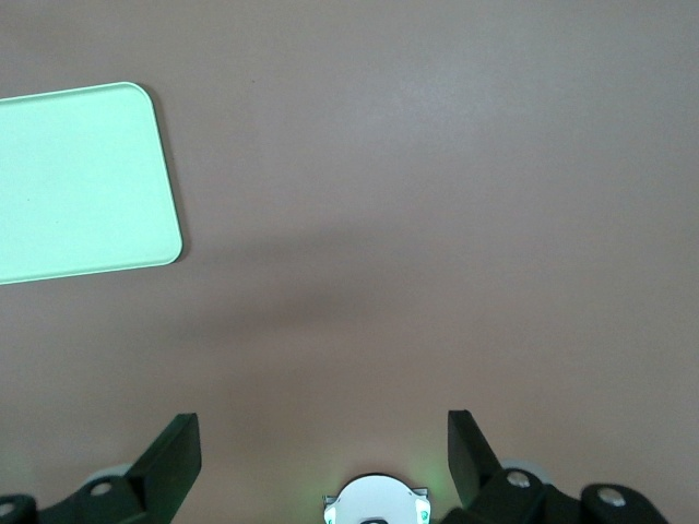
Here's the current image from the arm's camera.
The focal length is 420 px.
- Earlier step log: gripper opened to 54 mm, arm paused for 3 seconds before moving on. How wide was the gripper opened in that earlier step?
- The gripper was opened to 54 mm.
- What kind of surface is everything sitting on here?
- It's a plain, smooth, greyish-brown surface with a slight sheen.
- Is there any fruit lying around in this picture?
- No, there isn't.
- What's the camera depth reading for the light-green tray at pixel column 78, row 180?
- ~24.6 in
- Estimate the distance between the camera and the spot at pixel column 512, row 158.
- ~23.6 in
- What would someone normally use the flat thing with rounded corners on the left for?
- It looks like a tray, which is normally used for holding or carrying things.
